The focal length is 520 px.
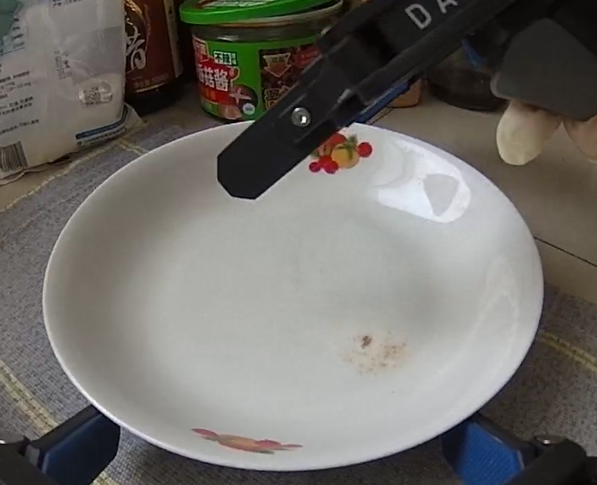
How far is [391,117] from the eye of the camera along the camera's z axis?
0.328m

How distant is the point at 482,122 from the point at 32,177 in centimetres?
29.3

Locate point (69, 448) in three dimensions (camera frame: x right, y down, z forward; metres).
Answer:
(-0.052, 0.046, 0.103)

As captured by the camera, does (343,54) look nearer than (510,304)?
Yes

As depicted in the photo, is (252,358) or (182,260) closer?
(252,358)

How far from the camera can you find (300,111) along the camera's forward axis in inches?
5.35

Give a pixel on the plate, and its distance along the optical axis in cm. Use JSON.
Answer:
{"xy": [288, 298], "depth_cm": 19.9}

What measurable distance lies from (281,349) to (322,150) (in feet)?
0.352

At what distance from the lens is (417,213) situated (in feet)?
0.725

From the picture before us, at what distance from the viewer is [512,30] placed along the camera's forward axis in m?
0.135

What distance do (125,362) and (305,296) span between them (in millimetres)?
74

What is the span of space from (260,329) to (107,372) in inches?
2.36

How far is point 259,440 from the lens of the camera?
140mm

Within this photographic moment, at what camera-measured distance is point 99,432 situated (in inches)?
4.64

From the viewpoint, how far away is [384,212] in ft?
0.755

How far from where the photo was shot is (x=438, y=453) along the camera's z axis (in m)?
0.148

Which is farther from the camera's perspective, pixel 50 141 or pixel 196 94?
pixel 196 94

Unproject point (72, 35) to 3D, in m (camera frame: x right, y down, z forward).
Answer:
(-0.132, -0.125, 0.268)
